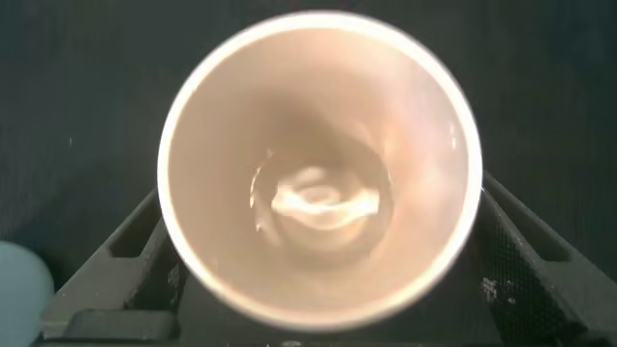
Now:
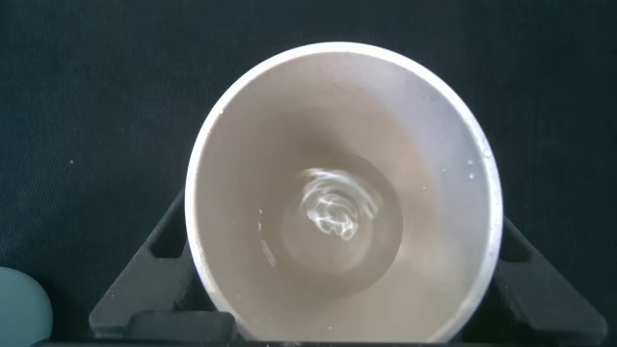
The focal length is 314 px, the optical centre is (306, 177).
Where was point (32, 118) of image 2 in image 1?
[31, 99]
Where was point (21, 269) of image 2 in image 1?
[22, 245]
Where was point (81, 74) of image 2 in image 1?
[79, 57]
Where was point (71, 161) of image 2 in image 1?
[70, 142]
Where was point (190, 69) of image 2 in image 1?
[186, 53]
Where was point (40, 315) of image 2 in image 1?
[41, 288]
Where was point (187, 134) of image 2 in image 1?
hidden
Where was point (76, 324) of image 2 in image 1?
hidden
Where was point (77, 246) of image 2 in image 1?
[76, 223]
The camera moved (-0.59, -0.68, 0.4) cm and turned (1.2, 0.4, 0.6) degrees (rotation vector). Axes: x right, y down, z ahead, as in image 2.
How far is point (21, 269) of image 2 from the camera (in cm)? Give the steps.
Same point in image 1: (22, 245)
Lens distortion: small
With the camera's turn undone = (22, 245) rotated by (-1.2, -0.4, -0.6) degrees = (17, 255)
Disparity in y = 255 - 269 = -14 px
Pixels from centre = 255 - 177 = 78 px
Depth = (focal length · move down - pixels from centre · move ahead) / disparity = (314 · (-0.68) - 78 · 0.4) / (-14) = (-213.52 - 31.2) / (-14) = -244.72 / (-14) = 17.5 cm
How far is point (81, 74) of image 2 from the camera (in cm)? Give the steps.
Same point in image 1: (79, 57)
Lens distortion: small
With the camera's turn undone = (79, 57) rotated by (-1.2, -0.4, -0.6) degrees = (76, 66)
Disparity in y = 66 - 74 = -8 px, too small to triangulate
Depth ≈ 20.9 cm
